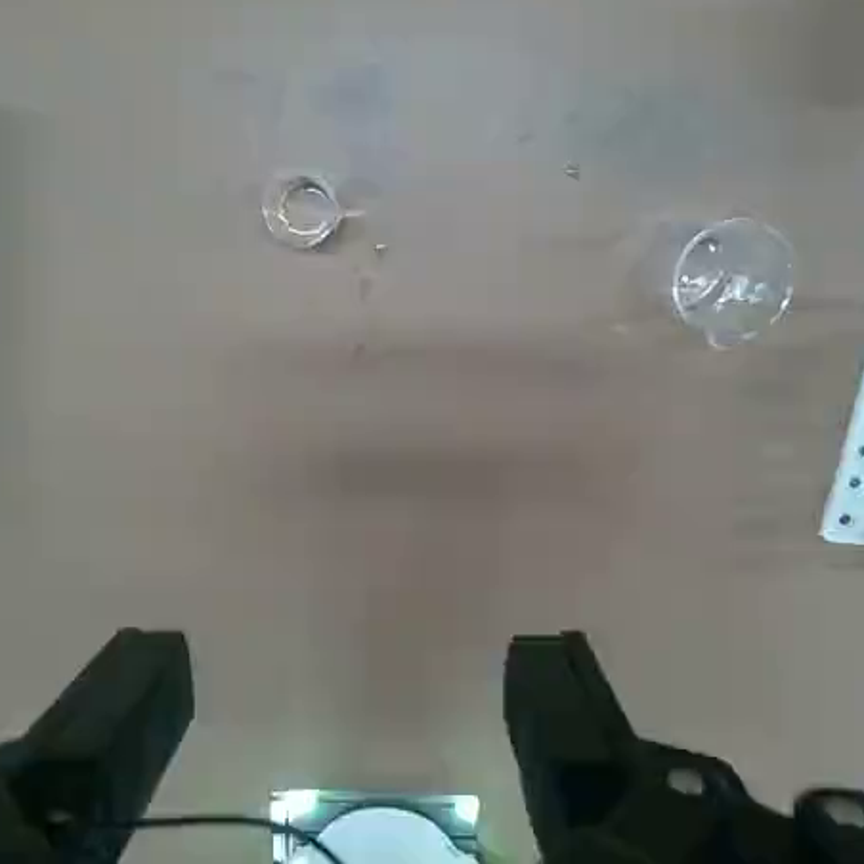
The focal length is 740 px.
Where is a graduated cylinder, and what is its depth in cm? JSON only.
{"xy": [731, 280], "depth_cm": 55.8}
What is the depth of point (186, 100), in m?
0.54
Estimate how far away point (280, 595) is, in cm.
64.5
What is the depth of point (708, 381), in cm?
58.3
